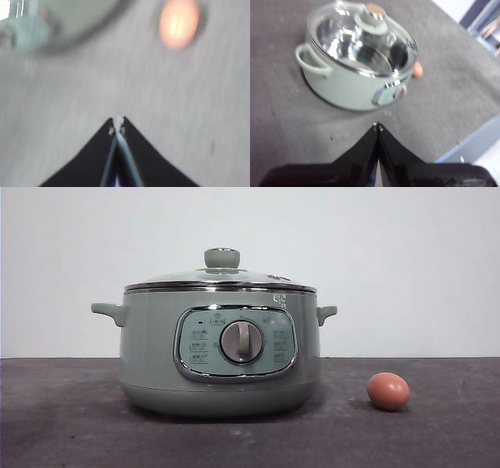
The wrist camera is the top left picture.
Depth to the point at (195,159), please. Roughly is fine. Approximately 36 centimetres.
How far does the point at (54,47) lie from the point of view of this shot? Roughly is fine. It's about 41 centimetres away.
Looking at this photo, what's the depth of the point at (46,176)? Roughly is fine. Roughly 39 centimetres from the viewpoint.
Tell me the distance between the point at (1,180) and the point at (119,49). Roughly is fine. About 20 centimetres.
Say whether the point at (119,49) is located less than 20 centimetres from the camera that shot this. no
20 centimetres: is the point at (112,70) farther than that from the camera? yes
